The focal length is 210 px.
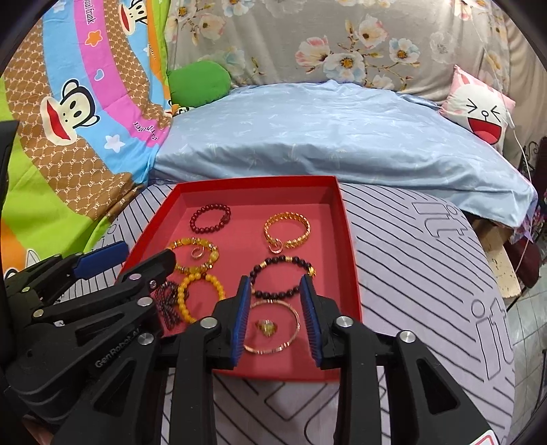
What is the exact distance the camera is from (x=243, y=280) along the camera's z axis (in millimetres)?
116

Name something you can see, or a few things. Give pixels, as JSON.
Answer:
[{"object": "floor", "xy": [526, 308]}, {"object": "thin gold bangle", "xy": [274, 350]}]

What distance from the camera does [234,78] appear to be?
935 mm

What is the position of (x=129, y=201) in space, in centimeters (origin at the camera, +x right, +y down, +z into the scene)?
(-34.0, -6.8, 41.0)

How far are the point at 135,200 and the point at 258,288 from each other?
345 millimetres

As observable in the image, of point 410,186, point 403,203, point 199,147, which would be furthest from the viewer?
point 199,147

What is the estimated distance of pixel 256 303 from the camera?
0.20 m

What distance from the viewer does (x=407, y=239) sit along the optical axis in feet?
0.79

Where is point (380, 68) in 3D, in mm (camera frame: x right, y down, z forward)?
(543, -828, 745)

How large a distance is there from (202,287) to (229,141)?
1.092 ft

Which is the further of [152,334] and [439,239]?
[439,239]

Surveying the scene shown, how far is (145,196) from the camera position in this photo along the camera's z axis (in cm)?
38.1

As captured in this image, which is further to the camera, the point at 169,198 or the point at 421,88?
the point at 421,88

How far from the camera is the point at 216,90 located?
862 mm

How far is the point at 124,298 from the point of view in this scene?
0.08 metres

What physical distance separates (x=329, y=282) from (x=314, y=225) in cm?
8.8

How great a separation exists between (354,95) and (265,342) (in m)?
0.96

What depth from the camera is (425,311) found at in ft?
0.55
